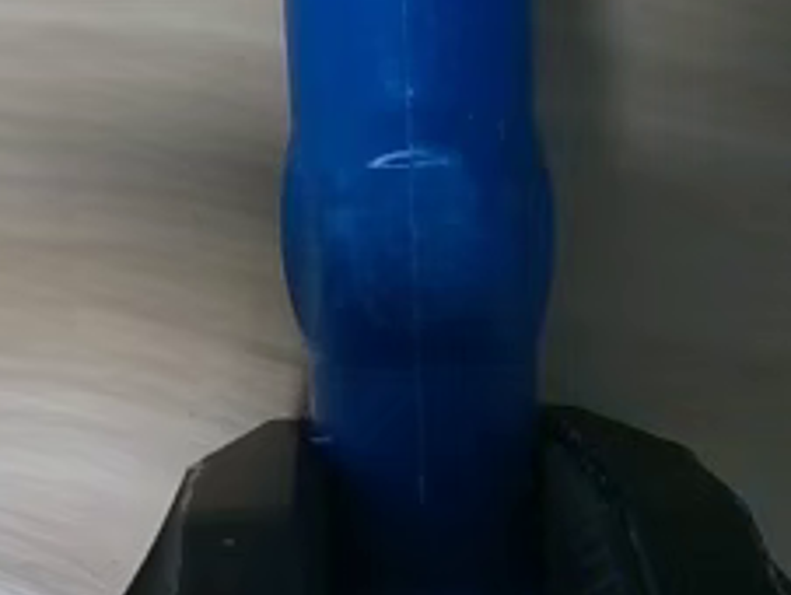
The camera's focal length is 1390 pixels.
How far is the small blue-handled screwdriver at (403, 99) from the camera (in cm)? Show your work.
True size ≈ 1.6 cm
Edges: (292, 99), (530, 99)
Size in the image = 530 − 292 = 238 px
Depth = focal length × true size ÷ size in the image = 1390 × 1.6 ÷ 238 = 9.3 cm
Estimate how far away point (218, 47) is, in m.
0.12
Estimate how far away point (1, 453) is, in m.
0.11
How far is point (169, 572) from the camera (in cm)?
7.4
